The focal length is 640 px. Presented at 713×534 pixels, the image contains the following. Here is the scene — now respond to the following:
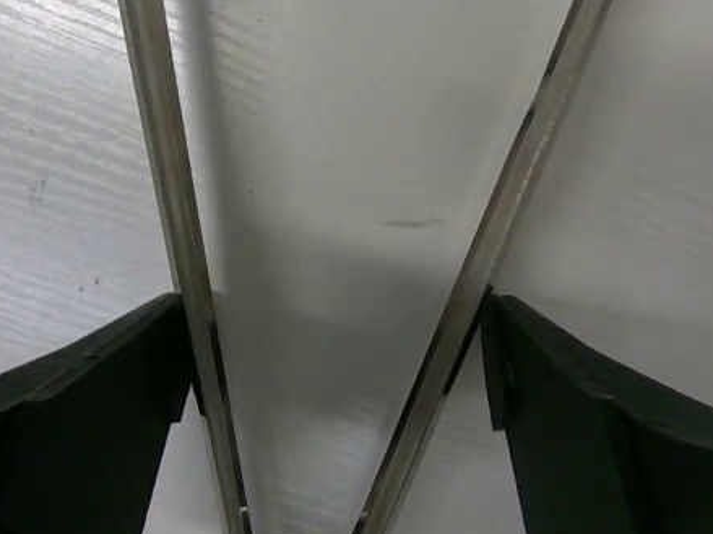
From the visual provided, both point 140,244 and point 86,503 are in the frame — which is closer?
point 86,503

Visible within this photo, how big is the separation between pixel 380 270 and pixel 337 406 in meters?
0.036

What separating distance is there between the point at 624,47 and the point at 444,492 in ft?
0.371

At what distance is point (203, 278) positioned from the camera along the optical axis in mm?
147

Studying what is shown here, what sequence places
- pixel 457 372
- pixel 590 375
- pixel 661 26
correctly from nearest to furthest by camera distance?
pixel 590 375 < pixel 661 26 < pixel 457 372

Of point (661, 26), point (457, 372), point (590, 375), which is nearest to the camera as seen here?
point (590, 375)

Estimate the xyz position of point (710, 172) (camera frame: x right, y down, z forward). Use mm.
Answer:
(79, -21, 139)

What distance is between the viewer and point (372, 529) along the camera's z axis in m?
0.166

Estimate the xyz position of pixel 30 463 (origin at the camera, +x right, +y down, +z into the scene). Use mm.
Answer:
(-42, 25, 84)

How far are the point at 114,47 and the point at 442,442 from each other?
0.119m

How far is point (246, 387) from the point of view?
156 millimetres

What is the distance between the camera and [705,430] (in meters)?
0.074

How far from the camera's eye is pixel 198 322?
14.9 centimetres

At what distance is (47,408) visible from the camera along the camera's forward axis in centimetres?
8.8

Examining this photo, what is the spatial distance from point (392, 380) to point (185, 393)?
1.91 inches

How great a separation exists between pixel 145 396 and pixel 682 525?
0.097 metres

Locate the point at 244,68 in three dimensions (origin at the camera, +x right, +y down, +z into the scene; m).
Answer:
(-0.024, -0.043, 0.135)

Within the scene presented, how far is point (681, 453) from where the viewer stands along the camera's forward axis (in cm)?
6.3

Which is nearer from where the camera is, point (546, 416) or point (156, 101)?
point (546, 416)

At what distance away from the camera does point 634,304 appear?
148 millimetres

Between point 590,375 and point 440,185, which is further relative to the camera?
point 440,185

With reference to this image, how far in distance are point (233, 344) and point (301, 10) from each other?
78 mm

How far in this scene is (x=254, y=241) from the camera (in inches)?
5.73
